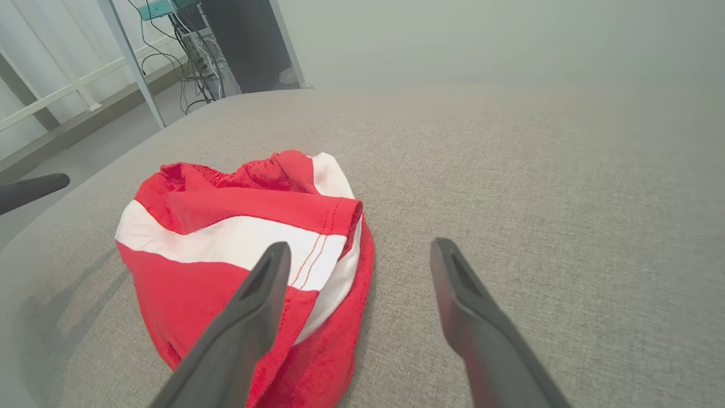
(1) Would you say point (35, 88) or point (200, 62) is farther from the camera?
Solution: point (35, 88)
(2) Would you say the garment at pixel (214, 241) or point (170, 93) is farther from the camera?
Solution: point (170, 93)
(3) Would you say point (219, 350) or point (172, 10) is farther from the camera?
Solution: point (172, 10)
(4) Would you say point (251, 291) or point (10, 107) is farther from the camera?
Solution: point (10, 107)
